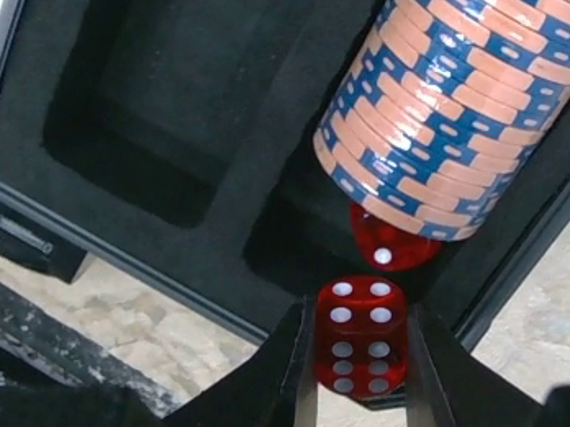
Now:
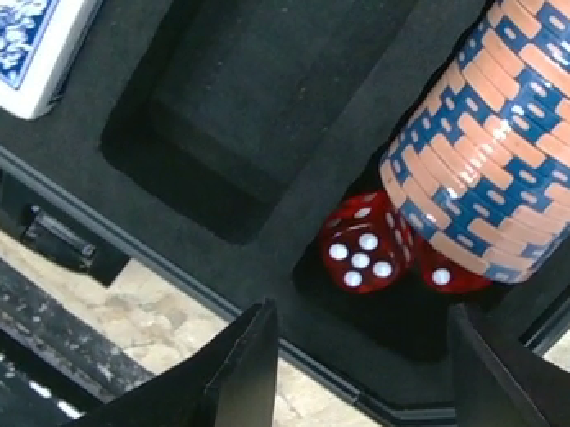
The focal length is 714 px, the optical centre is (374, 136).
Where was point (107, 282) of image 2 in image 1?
[68, 279]
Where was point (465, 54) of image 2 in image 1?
[382, 15]
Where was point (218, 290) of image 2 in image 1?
[174, 276]
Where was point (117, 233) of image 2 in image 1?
[70, 228]
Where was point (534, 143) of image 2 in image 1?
[450, 95]
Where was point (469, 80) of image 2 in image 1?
[385, 40]
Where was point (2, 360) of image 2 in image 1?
out of view
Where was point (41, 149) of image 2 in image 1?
out of view
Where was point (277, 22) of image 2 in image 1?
[208, 5]
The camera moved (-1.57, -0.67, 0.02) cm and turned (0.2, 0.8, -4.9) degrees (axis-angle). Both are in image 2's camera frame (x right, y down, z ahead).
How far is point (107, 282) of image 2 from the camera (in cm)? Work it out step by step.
Match in image 1: (68, 279)
Lens distortion: small
With the camera's turn undone = (68, 279) rotated by (-0.2, -0.8, 4.9) degrees = (45, 255)
Shift in x = 45 - 107 = -62 px
Pixels from centre = 45 - 374 = -329 px
Depth = (focal length × move right - pixels from centre × move ahead) / shift = (714 × (-1.57) - (-329) × 0.02) / (-62) = (-1120.98 - (-6.58)) / (-62) = -1114.4 / (-62) = 18.0 cm
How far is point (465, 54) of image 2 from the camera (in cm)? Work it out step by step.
Match in image 1: (382, 15)
Lens distortion: small
With the camera's turn undone = (382, 15) rotated by (-0.2, -0.8, 4.9) degrees = (382, 18)
Shift in x = 382 - 465 = -83 px
Pixels from centre = 382 - 374 = 8 px
Depth = (focal length × move right - pixels from centre × move ahead) / shift = (714 × (-1.57) - 8 × 0.02) / (-83) = (-1120.98 - 0.16) / (-83) = -1121.14 / (-83) = 13.5 cm
